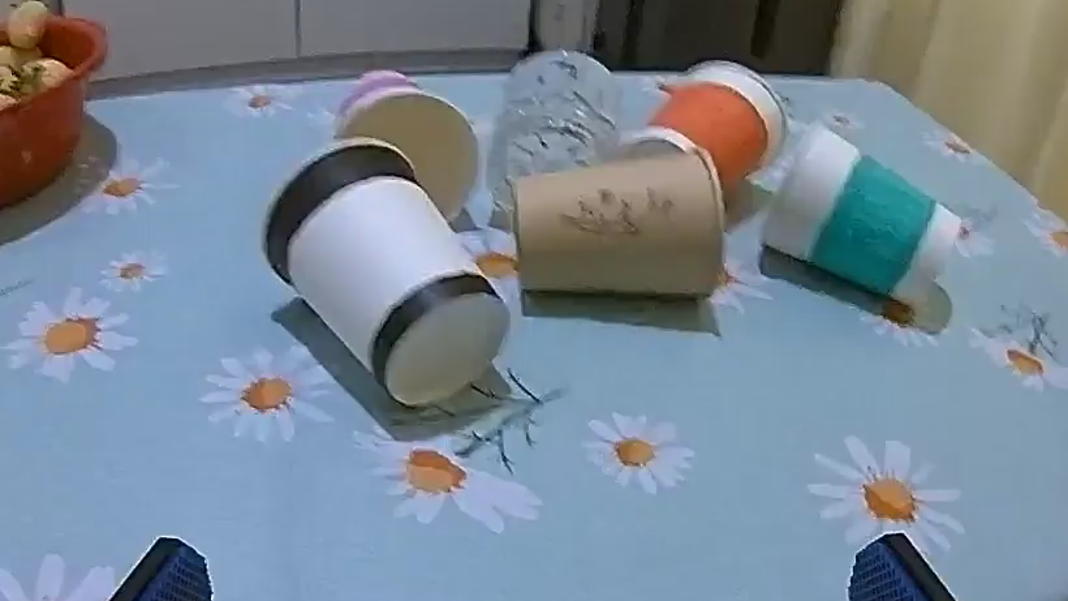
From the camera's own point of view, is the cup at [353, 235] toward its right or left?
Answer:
Left
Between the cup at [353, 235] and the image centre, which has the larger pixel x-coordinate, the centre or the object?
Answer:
The centre
